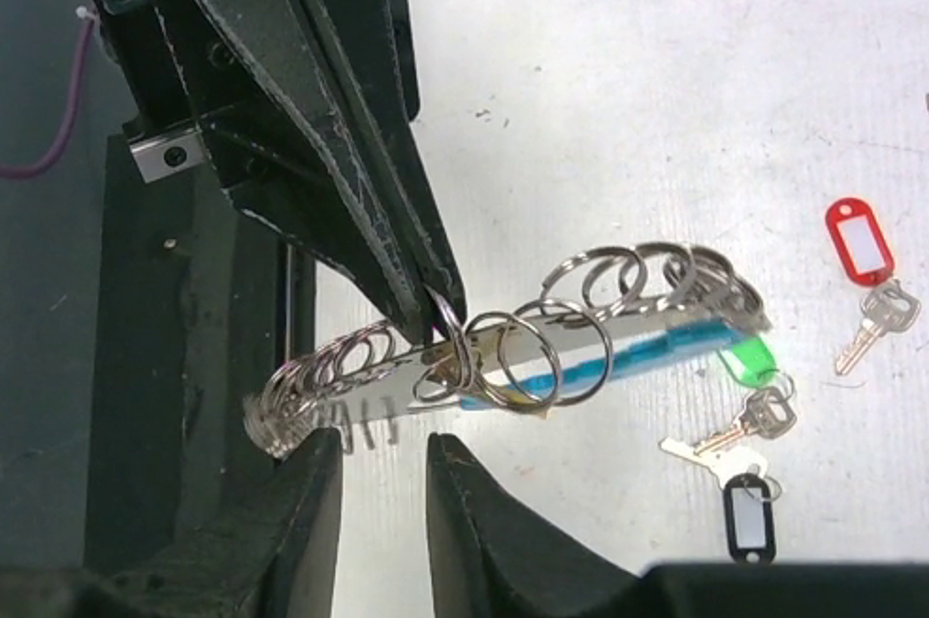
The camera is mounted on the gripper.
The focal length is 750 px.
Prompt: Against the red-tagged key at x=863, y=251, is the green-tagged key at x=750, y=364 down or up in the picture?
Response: Down.

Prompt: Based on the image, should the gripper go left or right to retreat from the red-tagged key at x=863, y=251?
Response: Left.

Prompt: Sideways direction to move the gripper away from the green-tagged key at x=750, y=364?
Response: Left.

